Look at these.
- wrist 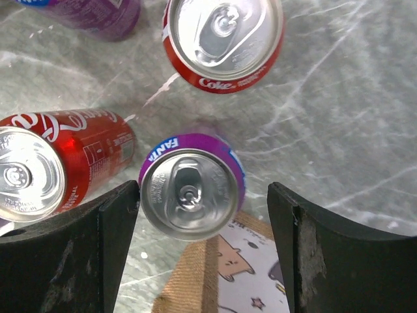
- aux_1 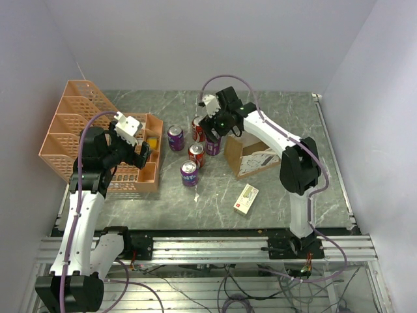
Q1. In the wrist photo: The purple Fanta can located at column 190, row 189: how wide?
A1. Looks like 59mm.

